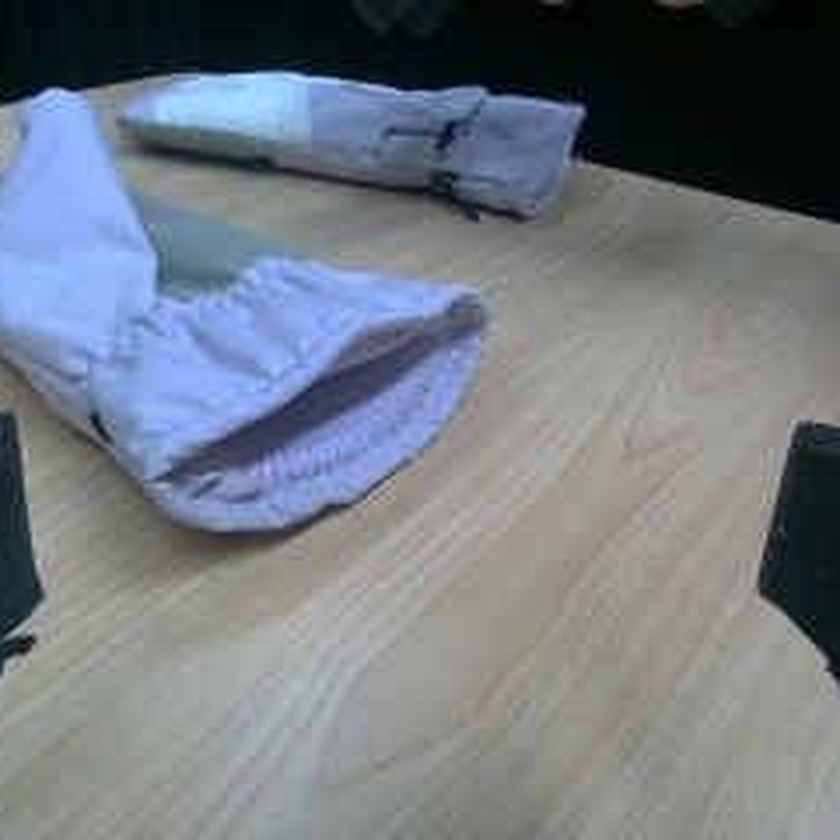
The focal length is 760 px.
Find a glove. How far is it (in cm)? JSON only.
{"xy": [470, 145], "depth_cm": 35.7}
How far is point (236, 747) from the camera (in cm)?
14.0
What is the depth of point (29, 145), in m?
0.258
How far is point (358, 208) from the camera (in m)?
0.364
